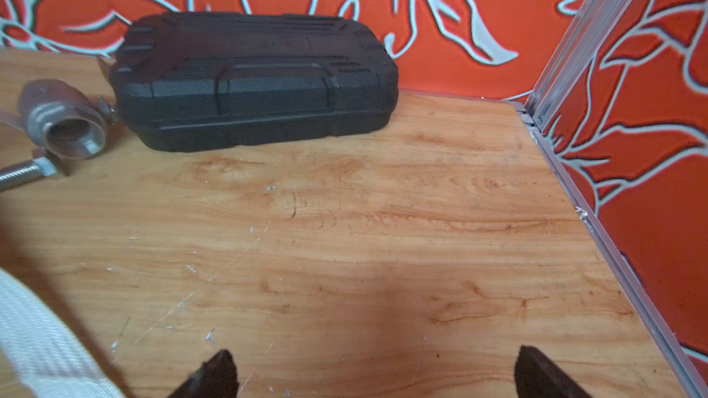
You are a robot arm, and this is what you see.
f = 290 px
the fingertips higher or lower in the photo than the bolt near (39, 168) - Lower
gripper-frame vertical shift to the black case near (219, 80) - 5.8 cm up
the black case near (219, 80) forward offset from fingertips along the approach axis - 19.2 cm
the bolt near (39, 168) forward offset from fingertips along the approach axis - 14.8 cm
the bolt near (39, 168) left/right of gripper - Left
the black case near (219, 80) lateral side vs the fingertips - Left
